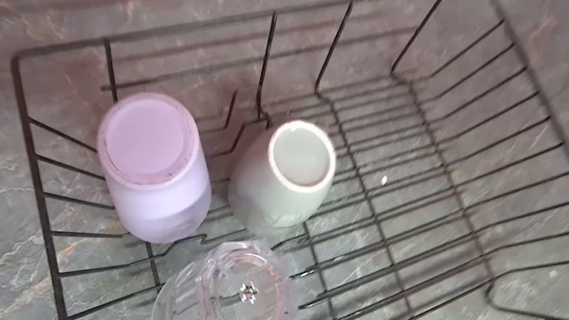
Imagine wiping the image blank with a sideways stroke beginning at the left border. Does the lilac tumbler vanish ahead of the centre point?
Yes.
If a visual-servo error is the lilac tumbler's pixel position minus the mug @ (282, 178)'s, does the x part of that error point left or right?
Left.
